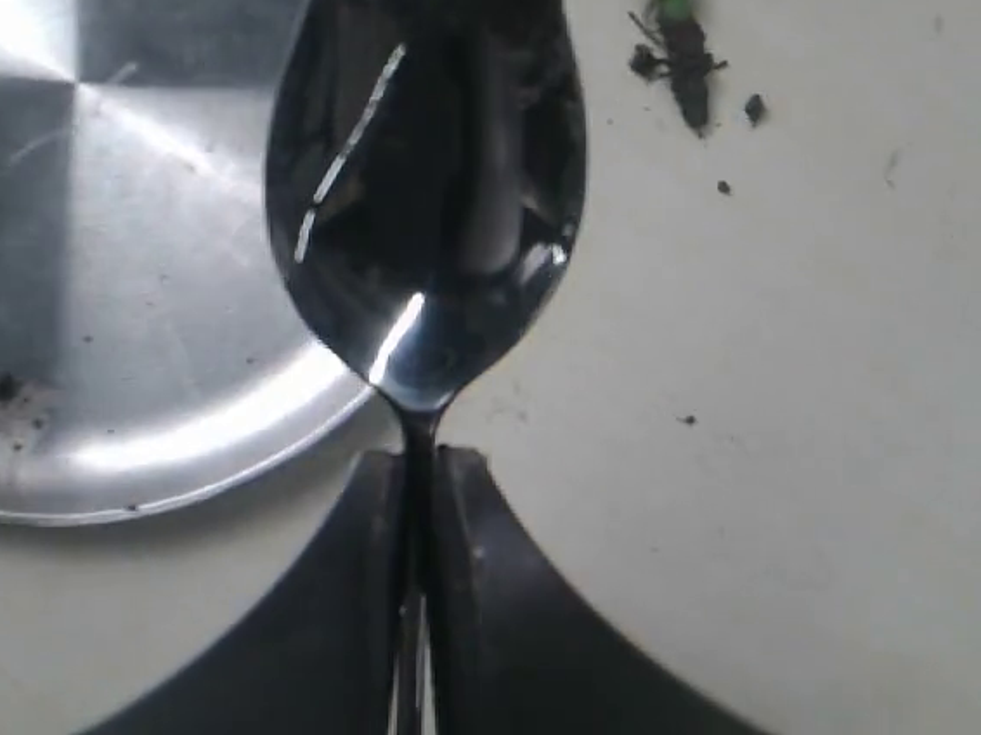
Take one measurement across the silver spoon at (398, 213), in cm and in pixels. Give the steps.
Real size ≈ 3.8 cm
Edges: (267, 213), (581, 213)
Size in pixels = 581 − 267 = 314 px
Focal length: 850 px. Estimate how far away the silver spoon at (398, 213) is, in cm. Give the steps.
Distance from the camera = focal length × real size / size in pixels = 850 × 3.8 / 314 = 10.3 cm
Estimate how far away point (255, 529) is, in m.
0.269
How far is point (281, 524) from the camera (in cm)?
27.0
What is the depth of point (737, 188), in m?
0.294
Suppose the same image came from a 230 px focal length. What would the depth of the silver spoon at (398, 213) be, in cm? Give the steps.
Distance from the camera = focal length × real size / size in pixels = 230 × 3.8 / 314 = 2.8 cm
